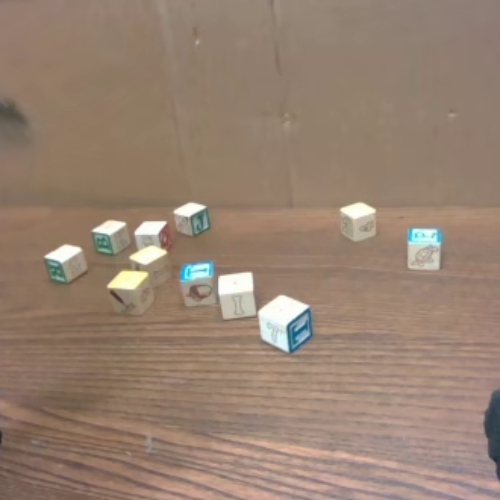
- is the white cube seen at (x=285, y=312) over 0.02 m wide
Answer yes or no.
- yes
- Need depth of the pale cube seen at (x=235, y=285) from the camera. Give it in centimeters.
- That's 43.7 cm.
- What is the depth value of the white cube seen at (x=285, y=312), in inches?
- Estimated at 15.4 in.
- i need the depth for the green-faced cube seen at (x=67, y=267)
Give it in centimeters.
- I'd say 53.6 cm.
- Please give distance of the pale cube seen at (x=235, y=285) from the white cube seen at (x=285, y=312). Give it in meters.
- About 0.065 m, straight-line.
